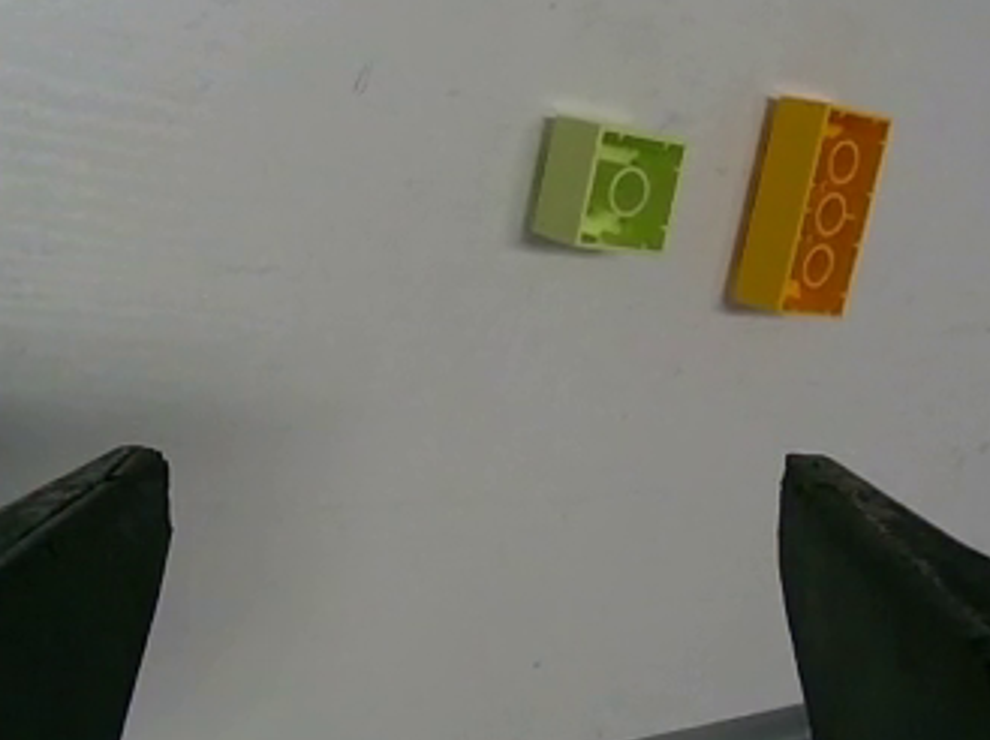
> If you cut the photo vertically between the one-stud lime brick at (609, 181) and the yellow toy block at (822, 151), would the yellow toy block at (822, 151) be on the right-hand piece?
yes
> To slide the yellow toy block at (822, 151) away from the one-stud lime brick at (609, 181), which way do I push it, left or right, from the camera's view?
right
